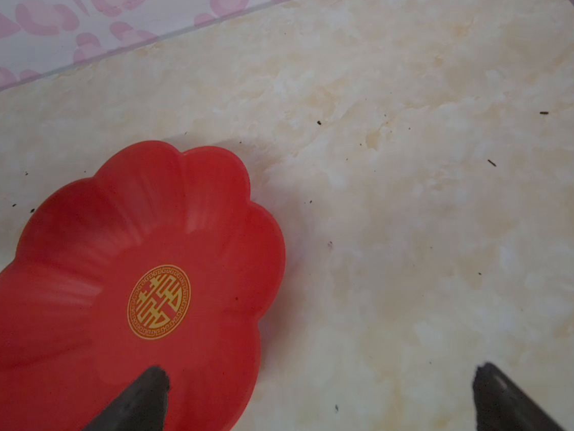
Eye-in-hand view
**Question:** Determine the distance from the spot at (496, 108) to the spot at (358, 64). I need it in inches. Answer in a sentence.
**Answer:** The vector from the spot at (496, 108) to the spot at (358, 64) has a length of 5.9 inches.

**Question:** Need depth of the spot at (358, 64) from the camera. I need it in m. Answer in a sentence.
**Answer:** The z-distance from the camera to the spot at (358, 64) is 0.368 meters.

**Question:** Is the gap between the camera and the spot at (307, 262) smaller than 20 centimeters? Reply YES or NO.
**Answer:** NO

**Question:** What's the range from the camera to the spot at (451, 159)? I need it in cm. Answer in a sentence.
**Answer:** Seen from the camera, the spot at (451, 159) lies at a depth of 29.5 centimeters.

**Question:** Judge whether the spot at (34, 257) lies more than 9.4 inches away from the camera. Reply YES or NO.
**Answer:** YES

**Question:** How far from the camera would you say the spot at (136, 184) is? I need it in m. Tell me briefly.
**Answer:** The spot at (136, 184) sits 0.332 meters from the camera.

